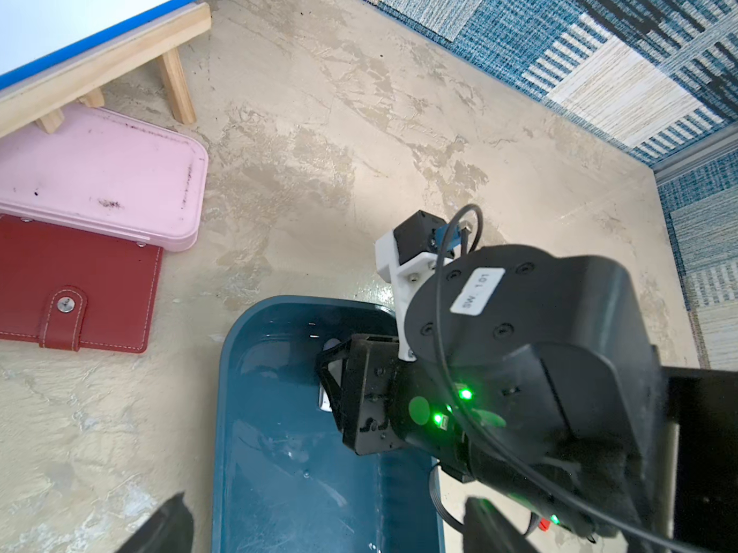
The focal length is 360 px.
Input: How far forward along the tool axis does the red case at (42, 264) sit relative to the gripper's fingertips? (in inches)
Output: It's 6.5 inches.
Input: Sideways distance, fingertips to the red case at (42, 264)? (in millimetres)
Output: Just about 194 millimetres left.
